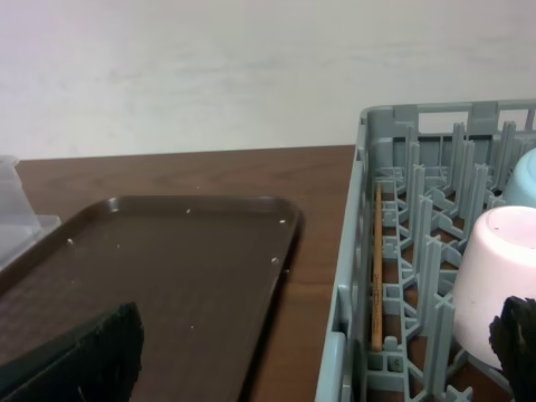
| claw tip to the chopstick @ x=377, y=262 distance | 24.4 cm. |
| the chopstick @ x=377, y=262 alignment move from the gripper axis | Right 5.8 cm, down 11.9 cm. |
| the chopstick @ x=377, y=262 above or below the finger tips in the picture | Above. |
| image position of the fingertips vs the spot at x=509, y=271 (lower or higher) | Lower. |
